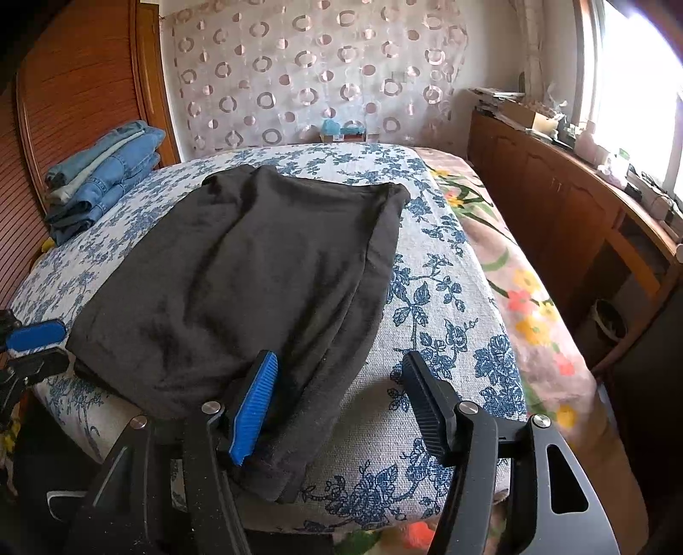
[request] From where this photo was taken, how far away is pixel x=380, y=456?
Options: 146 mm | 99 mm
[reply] 99 mm
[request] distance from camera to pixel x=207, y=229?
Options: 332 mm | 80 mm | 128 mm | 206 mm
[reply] 206 mm
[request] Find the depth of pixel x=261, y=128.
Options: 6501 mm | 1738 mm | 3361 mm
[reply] 1738 mm
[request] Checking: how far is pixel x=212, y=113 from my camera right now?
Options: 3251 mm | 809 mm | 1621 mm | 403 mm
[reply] 1621 mm
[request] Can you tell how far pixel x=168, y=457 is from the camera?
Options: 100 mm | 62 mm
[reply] 62 mm
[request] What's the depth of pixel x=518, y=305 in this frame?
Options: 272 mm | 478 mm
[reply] 478 mm
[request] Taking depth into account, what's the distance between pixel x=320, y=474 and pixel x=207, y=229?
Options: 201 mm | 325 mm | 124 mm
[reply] 201 mm
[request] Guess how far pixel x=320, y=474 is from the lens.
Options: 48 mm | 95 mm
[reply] 95 mm
